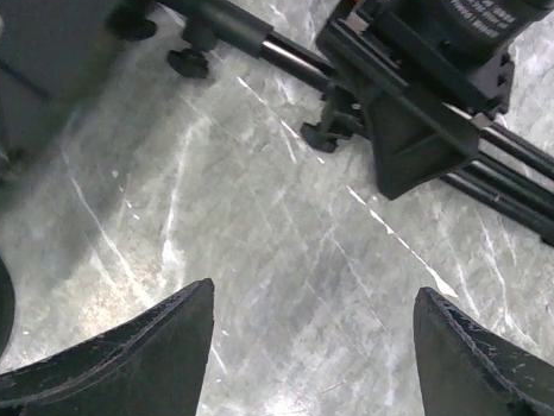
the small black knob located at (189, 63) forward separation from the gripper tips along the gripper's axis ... 19.8cm
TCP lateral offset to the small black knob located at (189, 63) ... left 8.5cm
